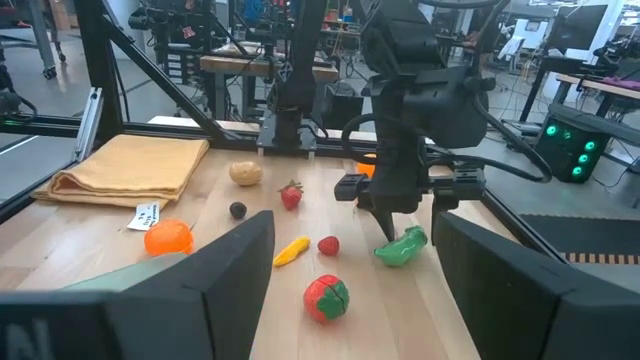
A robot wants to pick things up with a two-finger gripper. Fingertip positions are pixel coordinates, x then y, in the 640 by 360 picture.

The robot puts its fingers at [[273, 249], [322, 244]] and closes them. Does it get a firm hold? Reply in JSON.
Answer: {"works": false, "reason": "finger_hits_object"}

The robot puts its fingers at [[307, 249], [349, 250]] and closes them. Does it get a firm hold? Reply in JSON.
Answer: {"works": true}

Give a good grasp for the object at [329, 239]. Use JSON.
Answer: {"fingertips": [[305, 240], [352, 256]]}

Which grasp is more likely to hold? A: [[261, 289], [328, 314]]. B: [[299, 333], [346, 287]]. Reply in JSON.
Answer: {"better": "B", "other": "finger_hits_object"}

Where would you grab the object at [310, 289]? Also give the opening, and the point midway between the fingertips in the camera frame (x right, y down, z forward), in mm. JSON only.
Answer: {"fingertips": [[292, 301], [357, 314]], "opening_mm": 66, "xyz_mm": [6, 133, 326]}

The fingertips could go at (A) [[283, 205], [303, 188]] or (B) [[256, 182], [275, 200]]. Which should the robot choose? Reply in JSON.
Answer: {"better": "A", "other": "misses"}

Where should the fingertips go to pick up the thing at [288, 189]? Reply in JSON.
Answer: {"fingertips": [[276, 195], [305, 193]]}

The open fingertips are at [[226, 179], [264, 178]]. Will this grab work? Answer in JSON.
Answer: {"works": true}

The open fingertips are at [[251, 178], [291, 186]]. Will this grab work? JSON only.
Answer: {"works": false, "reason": "finger_hits_object"}

